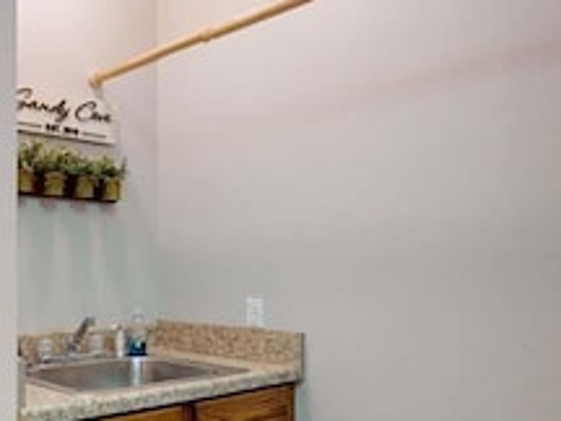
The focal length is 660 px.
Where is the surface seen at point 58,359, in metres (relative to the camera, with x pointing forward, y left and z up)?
(2.08, 0.74, -0.50)

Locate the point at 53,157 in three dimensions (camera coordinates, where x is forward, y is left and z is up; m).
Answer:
(2.13, 0.76, 0.18)

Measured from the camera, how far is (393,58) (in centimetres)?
206

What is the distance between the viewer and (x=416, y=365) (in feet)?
6.41

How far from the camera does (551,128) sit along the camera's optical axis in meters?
1.80

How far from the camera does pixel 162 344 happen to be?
2.46m

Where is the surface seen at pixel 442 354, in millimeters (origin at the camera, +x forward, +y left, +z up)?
(1915, -390, -385)

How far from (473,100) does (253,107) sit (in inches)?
27.8

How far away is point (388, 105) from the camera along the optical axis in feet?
6.75

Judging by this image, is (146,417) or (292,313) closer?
(146,417)

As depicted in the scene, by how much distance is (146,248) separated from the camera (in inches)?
98.8

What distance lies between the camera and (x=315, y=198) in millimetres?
2177

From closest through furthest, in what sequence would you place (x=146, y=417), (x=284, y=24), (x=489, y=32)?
1. (x=146, y=417)
2. (x=489, y=32)
3. (x=284, y=24)

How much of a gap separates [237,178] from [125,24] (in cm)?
76

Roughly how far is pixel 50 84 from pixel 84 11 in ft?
1.05

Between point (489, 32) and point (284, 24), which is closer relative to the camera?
point (489, 32)

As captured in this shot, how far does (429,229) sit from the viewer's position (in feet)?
6.44

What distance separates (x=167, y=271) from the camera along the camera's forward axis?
2.53 metres

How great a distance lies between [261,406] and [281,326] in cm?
32

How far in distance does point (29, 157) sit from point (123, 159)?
17.5 inches

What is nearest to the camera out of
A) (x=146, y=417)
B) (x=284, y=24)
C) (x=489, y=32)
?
(x=146, y=417)

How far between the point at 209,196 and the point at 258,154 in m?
0.25
